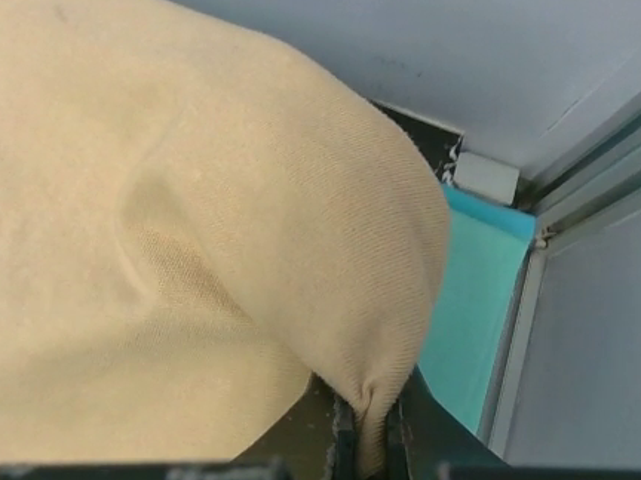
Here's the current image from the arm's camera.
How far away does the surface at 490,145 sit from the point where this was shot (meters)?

0.29 m from the camera.

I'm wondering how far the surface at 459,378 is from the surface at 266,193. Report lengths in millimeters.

It's about 140 mm.

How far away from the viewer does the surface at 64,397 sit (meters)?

0.17 m from the camera.

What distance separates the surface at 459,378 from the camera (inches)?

About 9 in.

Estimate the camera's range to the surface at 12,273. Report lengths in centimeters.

18 cm from the camera.

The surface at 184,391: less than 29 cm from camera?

yes

